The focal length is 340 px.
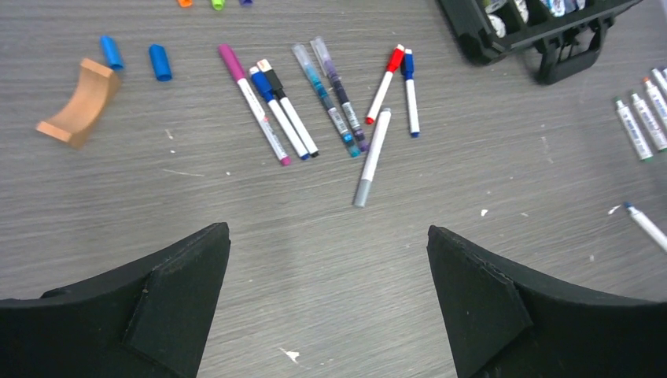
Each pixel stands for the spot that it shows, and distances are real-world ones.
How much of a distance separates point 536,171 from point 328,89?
0.998ft

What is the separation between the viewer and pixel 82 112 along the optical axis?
0.302 meters

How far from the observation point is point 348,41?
0.407 meters

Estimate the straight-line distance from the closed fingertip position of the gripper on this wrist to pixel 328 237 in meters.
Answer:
0.212

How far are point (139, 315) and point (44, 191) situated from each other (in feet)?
0.969

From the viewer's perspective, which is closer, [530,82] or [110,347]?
[110,347]

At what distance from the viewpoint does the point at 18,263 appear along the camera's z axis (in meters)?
0.278

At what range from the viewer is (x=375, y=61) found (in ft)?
1.357

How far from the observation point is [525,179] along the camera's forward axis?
1.483 ft

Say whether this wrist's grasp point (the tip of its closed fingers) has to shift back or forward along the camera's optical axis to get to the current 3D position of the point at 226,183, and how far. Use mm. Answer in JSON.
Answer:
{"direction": "forward", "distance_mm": 188}

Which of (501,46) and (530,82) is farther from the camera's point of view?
(530,82)

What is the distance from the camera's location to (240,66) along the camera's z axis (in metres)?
0.352

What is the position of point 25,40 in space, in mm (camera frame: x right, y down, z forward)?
(-280, -137, 307)

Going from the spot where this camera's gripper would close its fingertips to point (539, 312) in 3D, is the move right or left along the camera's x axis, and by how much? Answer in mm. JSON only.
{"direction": "right", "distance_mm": 45}

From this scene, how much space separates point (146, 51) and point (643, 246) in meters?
0.703

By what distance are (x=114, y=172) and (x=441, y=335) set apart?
14.76 inches

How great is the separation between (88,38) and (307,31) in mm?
220

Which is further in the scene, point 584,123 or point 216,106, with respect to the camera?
point 584,123

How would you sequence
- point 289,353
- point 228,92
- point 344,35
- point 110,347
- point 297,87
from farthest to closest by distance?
1. point 344,35
2. point 297,87
3. point 228,92
4. point 289,353
5. point 110,347

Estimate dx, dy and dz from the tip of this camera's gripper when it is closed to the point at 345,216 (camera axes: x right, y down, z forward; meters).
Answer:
(0.016, 0.009, 0.219)

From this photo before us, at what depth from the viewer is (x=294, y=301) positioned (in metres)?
0.338

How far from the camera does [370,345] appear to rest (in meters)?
0.353

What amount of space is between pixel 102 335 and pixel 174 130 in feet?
0.982

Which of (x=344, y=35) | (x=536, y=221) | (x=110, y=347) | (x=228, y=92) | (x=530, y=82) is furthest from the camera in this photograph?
(x=530, y=82)

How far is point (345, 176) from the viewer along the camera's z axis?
0.377 meters

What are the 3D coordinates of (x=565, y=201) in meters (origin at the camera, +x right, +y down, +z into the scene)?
(0.322, 0.015, 0.467)

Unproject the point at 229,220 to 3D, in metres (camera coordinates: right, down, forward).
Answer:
(-0.102, 0.029, 0.333)
